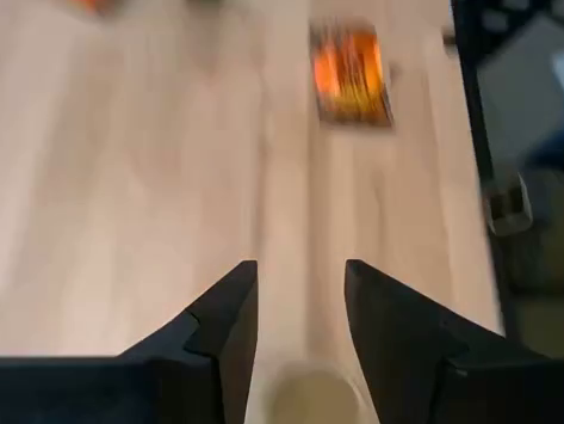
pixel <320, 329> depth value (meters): 0.322
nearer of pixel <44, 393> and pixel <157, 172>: pixel <44, 393>
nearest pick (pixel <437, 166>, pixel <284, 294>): pixel <284, 294>
